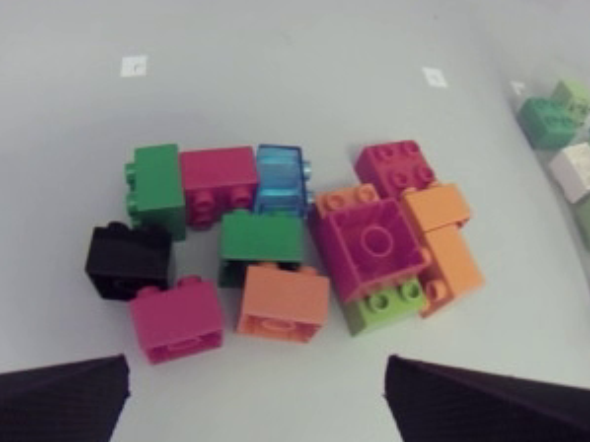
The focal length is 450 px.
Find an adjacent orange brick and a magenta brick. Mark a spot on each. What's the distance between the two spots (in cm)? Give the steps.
Adjacent orange brick: at (287, 294), depth ≈ 16.4 cm
Magenta brick: at (176, 314), depth ≈ 15.6 cm
Offset across the image ≈ 4.0 cm
Depth offset = 16.4 - 15.6 = 0.8 cm
Distance = sqrt(offset across the image^2 + depth offset^2) = sqrt(4.0^2 + 0.8^2) = 4.1 cm
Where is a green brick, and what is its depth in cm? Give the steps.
Location: (154, 186)
Edge pixels: (128, 195), (181, 191)
Size in pixels = sqrt((181 - 128)^2 + (195 - 191)^2) = 53 px
Physical size ≈ 2.2 cm
Distance from the camera = focal length * physical size / size in pixels = 450 * 2.2 / 53 = 18.7 cm
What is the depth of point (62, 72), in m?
0.239
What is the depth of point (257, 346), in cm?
18.6
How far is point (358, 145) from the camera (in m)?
0.240
